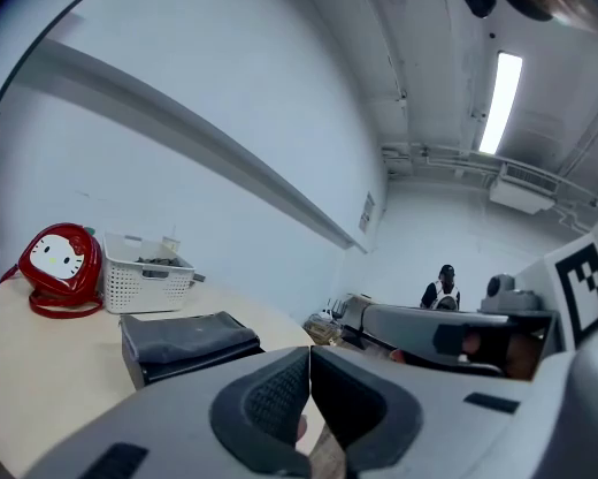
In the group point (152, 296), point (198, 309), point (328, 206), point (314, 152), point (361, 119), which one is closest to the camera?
point (152, 296)

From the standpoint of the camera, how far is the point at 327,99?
1.309 m

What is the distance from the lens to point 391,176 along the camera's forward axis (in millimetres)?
3029

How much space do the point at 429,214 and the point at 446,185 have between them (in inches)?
25.68

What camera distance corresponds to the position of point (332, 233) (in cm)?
205.1

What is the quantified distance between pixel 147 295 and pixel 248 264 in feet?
2.873

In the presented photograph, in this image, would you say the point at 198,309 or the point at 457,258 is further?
the point at 457,258

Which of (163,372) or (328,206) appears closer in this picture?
(163,372)

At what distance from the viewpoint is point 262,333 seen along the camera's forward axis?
0.513 metres

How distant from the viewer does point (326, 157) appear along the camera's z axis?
1.456 meters

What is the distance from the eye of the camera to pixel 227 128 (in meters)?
0.789

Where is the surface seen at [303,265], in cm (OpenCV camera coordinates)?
(4.0, 26.1, 173.0)

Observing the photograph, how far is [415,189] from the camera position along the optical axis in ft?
9.051

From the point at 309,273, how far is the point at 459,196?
2867 millimetres

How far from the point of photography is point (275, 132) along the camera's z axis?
102.1 cm

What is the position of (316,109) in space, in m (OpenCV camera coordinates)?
(0.133, -1.053, 1.251)

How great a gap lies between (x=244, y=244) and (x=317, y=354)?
3.770ft
